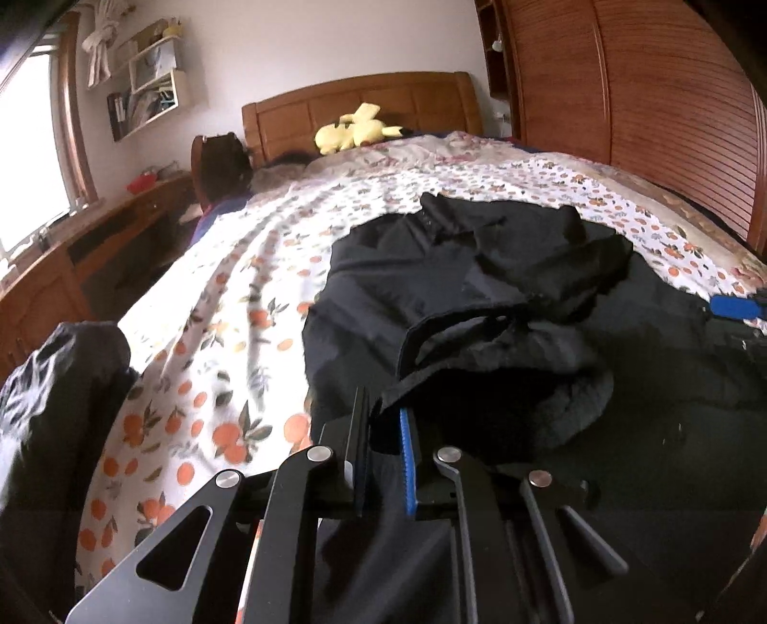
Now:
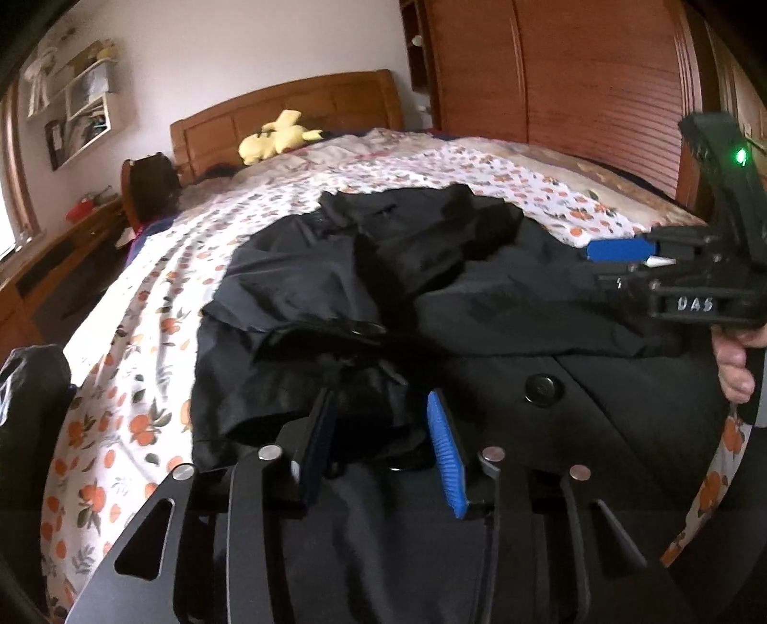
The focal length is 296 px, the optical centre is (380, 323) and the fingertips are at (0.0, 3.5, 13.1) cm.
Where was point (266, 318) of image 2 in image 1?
[397, 330]
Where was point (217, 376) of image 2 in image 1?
[342, 393]
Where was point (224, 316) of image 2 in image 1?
[341, 319]
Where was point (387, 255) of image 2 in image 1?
[521, 277]
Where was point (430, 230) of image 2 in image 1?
[561, 257]
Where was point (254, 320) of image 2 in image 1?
[383, 330]
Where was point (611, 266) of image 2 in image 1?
[736, 326]
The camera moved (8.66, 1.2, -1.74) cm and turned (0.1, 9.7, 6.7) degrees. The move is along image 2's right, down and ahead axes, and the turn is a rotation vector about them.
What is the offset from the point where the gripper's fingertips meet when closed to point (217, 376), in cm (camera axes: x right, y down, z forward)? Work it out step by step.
Same point in image 1: (342, 393)
Lens distortion: too large to triangulate
Depth by eye ≈ 22.9 cm
Right of the camera ≈ -14.4 cm
Down from the camera ≈ 4.6 cm
Offset = (right, down, depth) − fingertips = (-14.4, 4.6, 22.9) − (0.0, 3.5, 13.1) = (-14.4, 1.1, 9.8) cm
If I closed now, would that point be between the fingertips? no
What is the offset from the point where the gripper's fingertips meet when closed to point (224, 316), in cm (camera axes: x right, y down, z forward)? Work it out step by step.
Same point in image 1: (341, 319)
Lens distortion: too large to triangulate
Depth by eye ≈ 29.2 cm
Right of the camera ≈ -17.2 cm
Down from the camera ≈ -0.8 cm
Offset = (right, down, depth) − fingertips = (-17.2, -0.8, 29.2) − (0.0, 3.5, 13.1) = (-17.2, -4.3, 16.1) cm
If I closed now, would that point be between the fingertips? no
